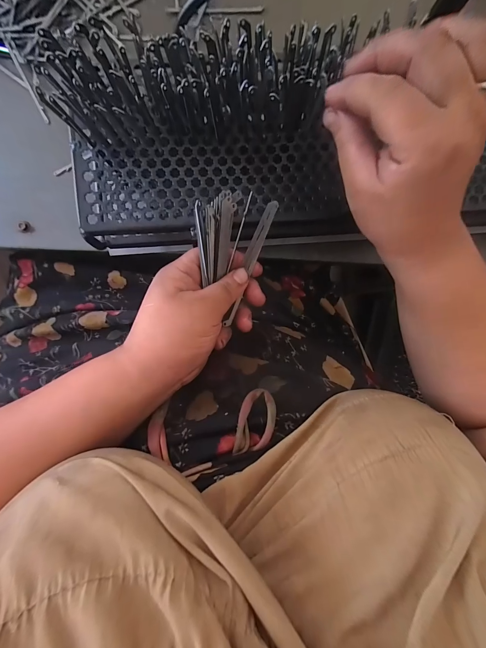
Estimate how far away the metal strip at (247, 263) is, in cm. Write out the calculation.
Opposite edges: (273, 201), (224, 325)
Actual span ≈ 11.1 cm
Apparent span = √((273 − 224)² + (325 − 201)²) = 133 px
Focal length ≈ 270 px
Distance from the camera = focal length × actual span / apparent span = 270 × 11.1 / 133 = 22.5 cm
